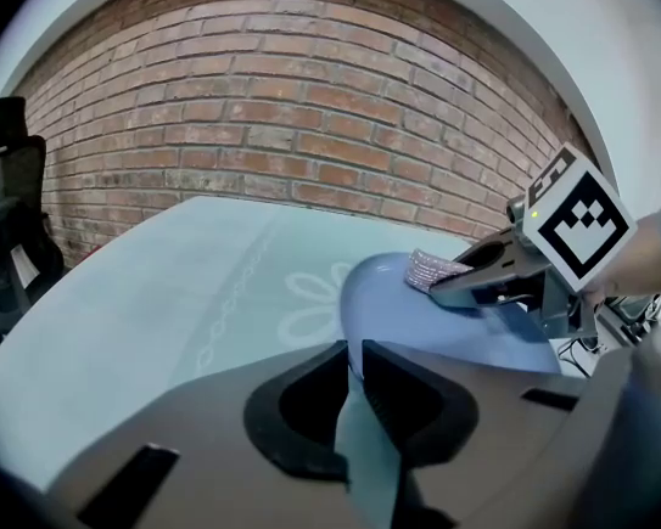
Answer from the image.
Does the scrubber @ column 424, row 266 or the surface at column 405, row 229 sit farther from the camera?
surface at column 405, row 229
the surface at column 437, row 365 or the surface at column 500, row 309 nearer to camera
surface at column 437, row 365
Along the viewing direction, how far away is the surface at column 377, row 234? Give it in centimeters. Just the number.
38.0
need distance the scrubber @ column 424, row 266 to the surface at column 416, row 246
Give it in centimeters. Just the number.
20.0
